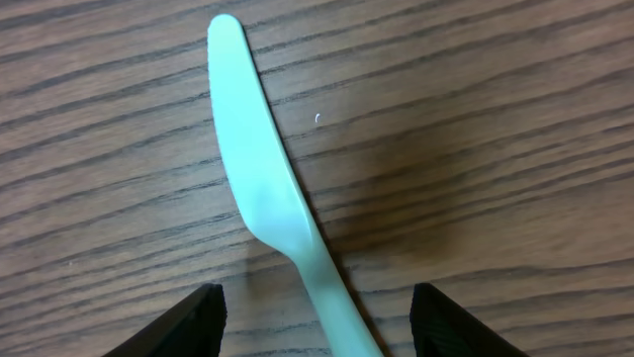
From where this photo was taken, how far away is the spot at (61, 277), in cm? 11.5 centimetres
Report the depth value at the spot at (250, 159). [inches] 4.3 inches
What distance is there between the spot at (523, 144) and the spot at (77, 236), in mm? 156 millimetres
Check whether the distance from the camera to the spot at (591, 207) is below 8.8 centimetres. No
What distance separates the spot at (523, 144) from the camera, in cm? 10.9 centimetres
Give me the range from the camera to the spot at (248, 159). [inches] 4.3 inches
